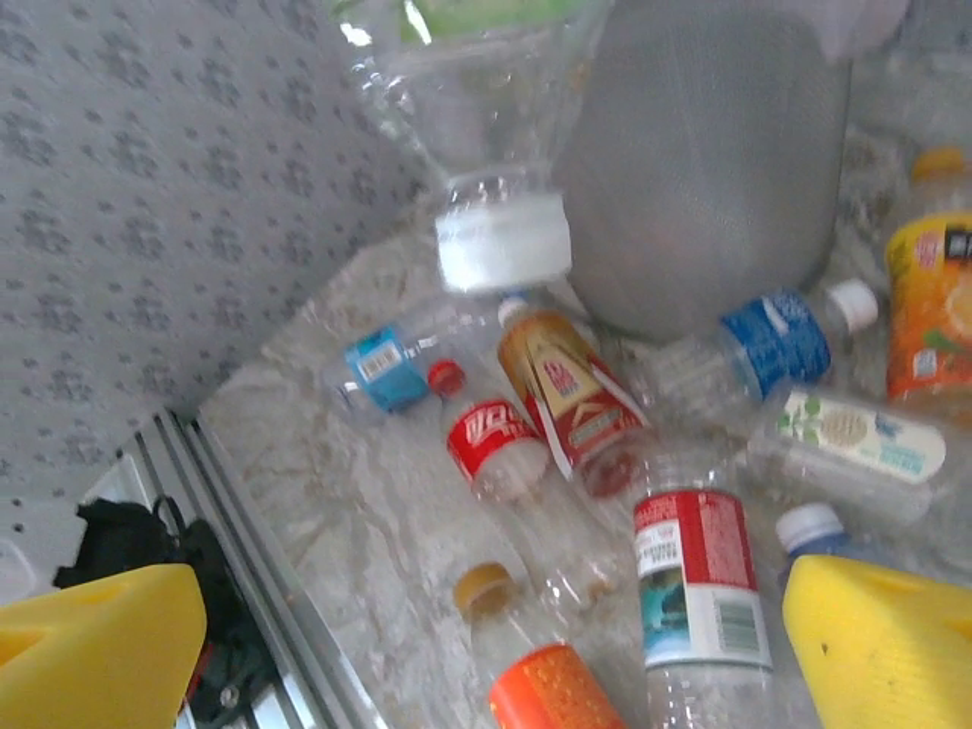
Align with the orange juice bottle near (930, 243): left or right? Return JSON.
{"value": "right"}
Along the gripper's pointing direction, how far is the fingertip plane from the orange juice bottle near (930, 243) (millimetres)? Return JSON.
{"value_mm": 282}
